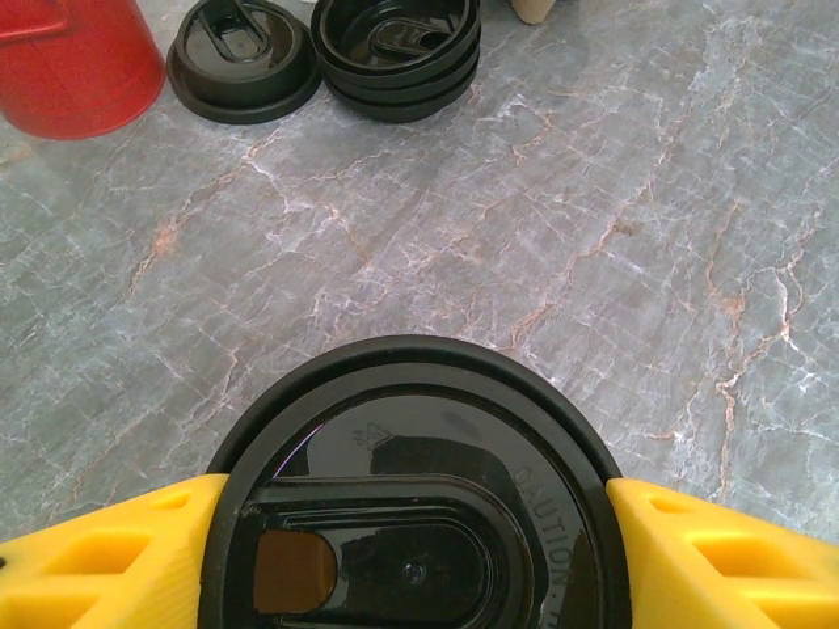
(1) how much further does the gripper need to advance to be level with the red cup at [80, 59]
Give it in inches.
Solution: The remaining forward travel before the fingers are even with the red cup at [80, 59] is 7.9 in.
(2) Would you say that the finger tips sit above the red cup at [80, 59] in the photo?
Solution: No.
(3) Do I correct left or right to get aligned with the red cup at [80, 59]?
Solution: Relative to the gripper, the red cup at [80, 59] is on the left.
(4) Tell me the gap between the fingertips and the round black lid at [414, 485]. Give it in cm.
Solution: The round black lid at [414, 485] sits 0.7 cm from the gripper's fingertips.
